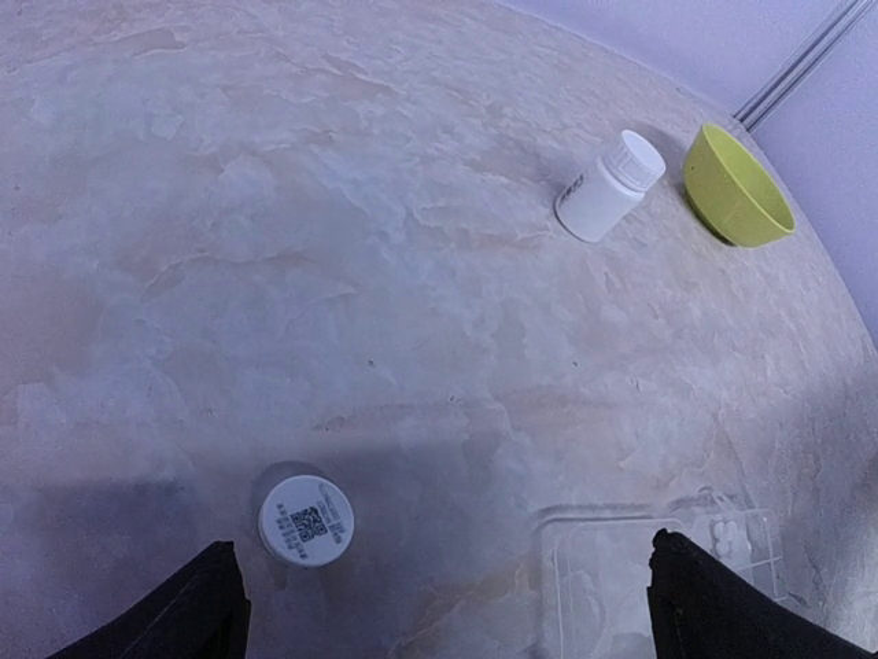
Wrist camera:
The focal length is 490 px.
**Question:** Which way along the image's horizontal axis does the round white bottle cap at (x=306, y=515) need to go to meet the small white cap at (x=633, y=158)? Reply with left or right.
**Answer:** right

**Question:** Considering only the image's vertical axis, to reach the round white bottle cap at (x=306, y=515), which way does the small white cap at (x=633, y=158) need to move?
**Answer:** down

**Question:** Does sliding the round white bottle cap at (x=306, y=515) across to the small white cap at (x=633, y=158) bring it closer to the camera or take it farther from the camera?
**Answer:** farther

